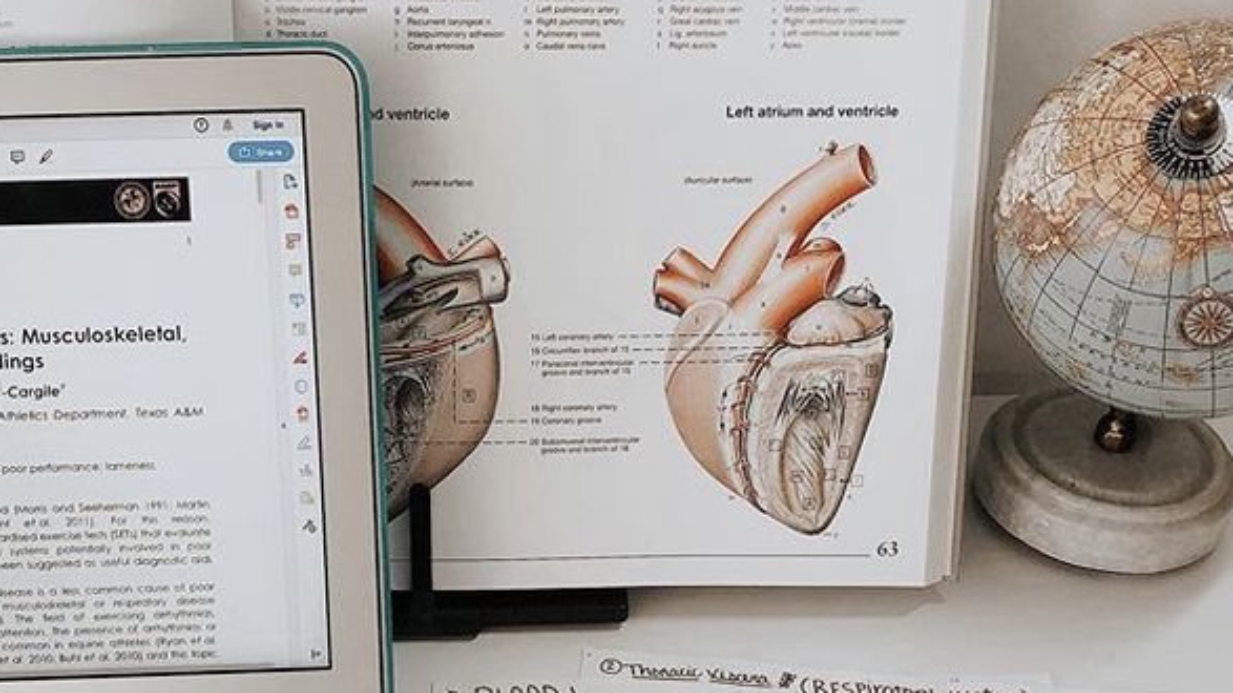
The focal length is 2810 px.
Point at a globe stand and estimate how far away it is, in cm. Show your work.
Pixel: (1105, 484)
Edges: (975, 456), (1231, 509)
Size in the image = sqrt((1231 - 975)**2 + (509 - 456)**2) = 261 px
Actual size ~ 8.9 cm
Distance from the camera = focal length * actual size / size in the image = 2810 * 8.9 / 261 = 95.8 cm
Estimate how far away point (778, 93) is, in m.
0.90
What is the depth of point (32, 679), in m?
0.87
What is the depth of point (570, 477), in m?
0.94
